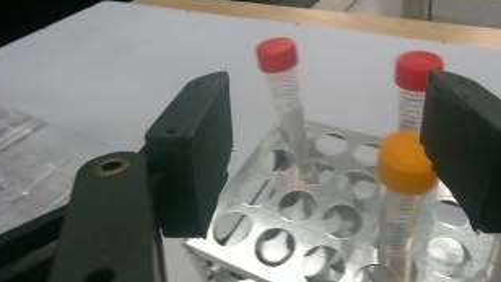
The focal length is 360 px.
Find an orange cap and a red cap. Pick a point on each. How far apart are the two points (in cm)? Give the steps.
Orange cap: pixel (407, 175), depth ≈ 11.3 cm
Red cap: pixel (415, 62), depth ≈ 15.7 cm
Offset in the image plane ≈ 4.4 cm
Depth offset = 15.7 - 11.3 = 4.4 cm
Straight-line distance = √(offset in the image plane² + depth offset²) = √(4.4² + 4.4²) = 6.2 cm
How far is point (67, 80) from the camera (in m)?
0.434
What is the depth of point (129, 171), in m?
0.068
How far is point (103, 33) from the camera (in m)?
0.541
